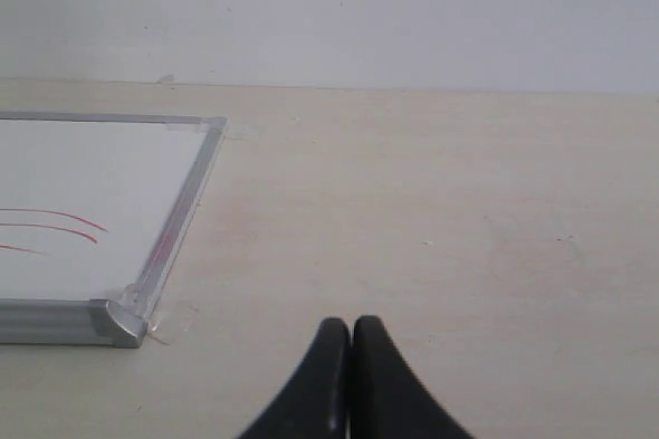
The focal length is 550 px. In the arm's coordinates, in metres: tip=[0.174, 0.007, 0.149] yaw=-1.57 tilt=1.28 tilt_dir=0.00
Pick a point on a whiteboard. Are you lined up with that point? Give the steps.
Whiteboard: at (112, 323)
Going straight down, the gripper lands: below the picture
Error right in the picture ≈ -0.137 m
Error up in the picture ≈ 0.138 m
Picture right, in the arm's axes = (cos(yaw), sin(yaw)) = (cos(-1.57), sin(-1.57)) = (0.001, -1.000)
Picture up, in the arm's axes = (-sin(yaw), cos(yaw)) = (1.000, 0.001)
Move = error right · picture right + error up · picture up = -0.137 · (0.001, -1.000) + 0.138 · (1.000, 0.001) = (0.138, 0.137) m
Target = tip + move = (0.174, 0.007) + (0.138, 0.137) = (0.312, 0.144) m
Distance to move = √(0.138² + 0.137²) = 0.194 m
Lined up (within 0.02 m)? 0.194 ≥ 0.02, so no
